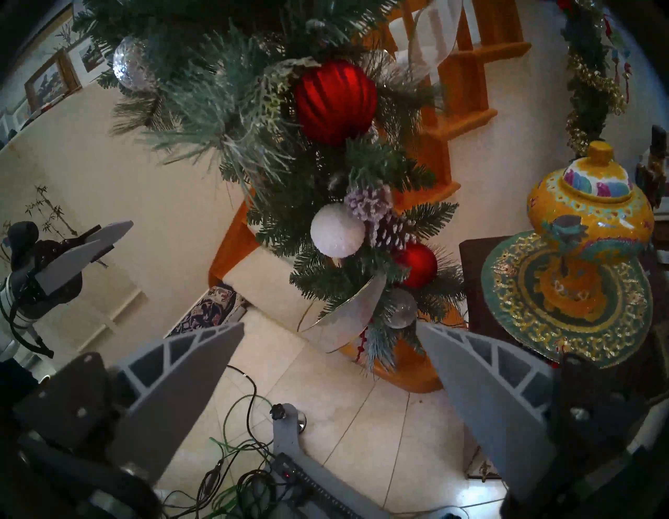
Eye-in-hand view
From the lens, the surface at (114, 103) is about 103.5 centimetres away.
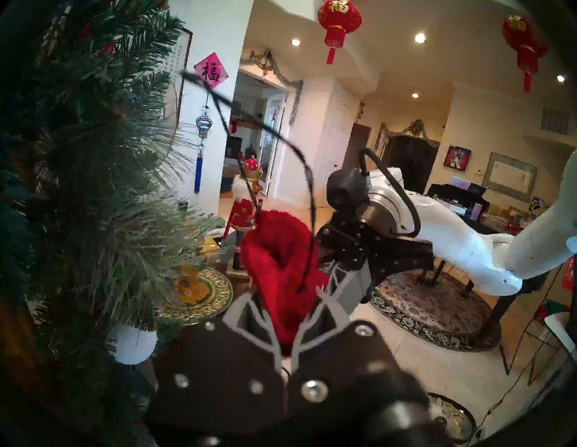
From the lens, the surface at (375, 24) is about 203.7 centimetres away.
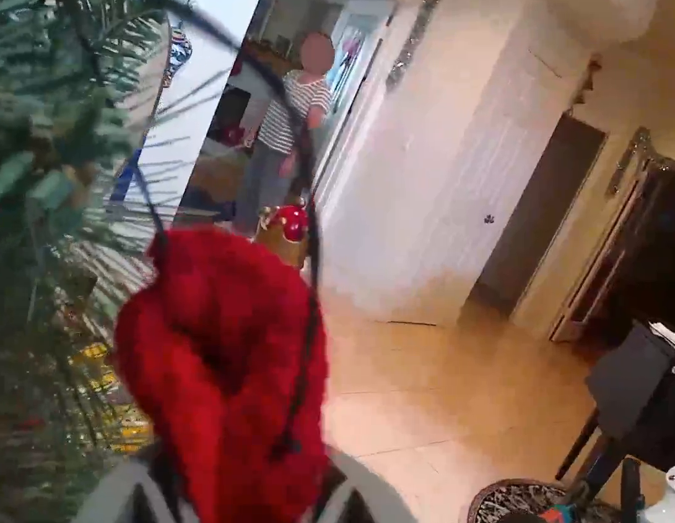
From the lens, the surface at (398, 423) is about 279.2 centimetres away.
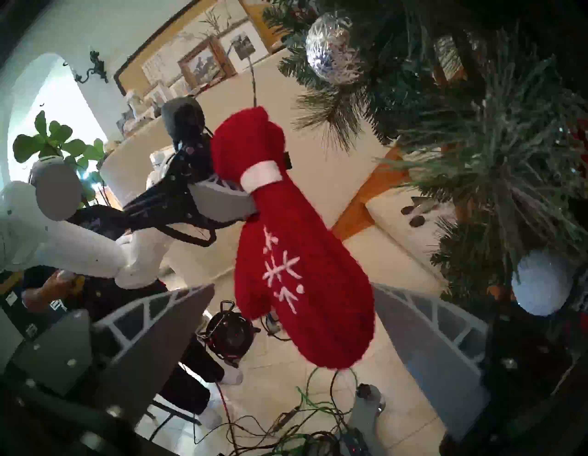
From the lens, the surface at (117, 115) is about 169.0 centimetres away.
